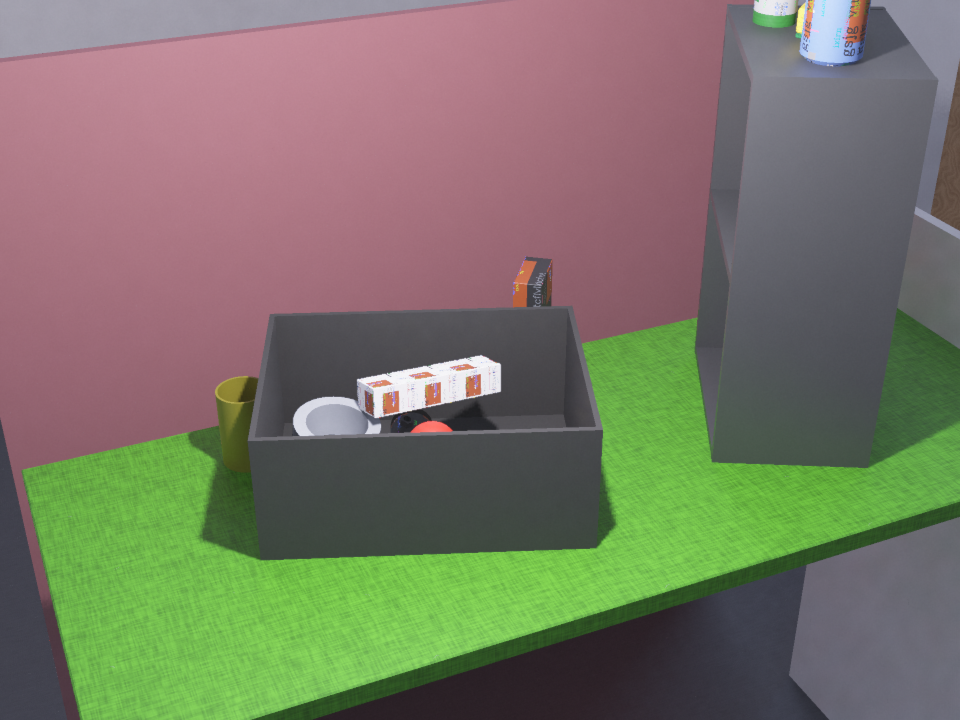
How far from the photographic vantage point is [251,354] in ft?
7.16

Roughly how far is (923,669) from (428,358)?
1.08m

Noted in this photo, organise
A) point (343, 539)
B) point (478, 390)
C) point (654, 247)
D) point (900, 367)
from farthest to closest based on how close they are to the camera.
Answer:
point (654, 247) > point (900, 367) > point (478, 390) > point (343, 539)

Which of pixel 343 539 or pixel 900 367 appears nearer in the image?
pixel 343 539

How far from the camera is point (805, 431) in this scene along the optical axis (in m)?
1.69

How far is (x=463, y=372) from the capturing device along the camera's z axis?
5.328ft

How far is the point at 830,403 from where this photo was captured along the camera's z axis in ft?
5.46

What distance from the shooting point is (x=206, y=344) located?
84.21 inches

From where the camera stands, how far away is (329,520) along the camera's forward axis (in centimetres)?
152.4

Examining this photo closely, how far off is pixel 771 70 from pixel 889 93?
13.2 centimetres

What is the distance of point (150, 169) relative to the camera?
77.25 inches

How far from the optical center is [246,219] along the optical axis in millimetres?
2064

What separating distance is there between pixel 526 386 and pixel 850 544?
47.3cm

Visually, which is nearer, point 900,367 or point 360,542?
point 360,542

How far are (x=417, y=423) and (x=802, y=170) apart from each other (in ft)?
1.86

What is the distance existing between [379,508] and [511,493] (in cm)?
15.4

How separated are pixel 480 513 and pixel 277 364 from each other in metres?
0.38

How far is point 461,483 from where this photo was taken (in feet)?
4.95

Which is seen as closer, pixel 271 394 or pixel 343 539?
pixel 343 539

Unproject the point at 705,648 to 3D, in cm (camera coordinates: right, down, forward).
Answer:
(46.6, 59.6, 270.2)

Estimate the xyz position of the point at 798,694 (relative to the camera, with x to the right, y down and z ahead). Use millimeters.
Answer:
(631, 662, 2589)

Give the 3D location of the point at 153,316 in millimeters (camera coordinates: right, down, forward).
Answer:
(-519, -69, 2077)

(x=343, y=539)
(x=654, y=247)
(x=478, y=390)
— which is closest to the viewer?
(x=343, y=539)
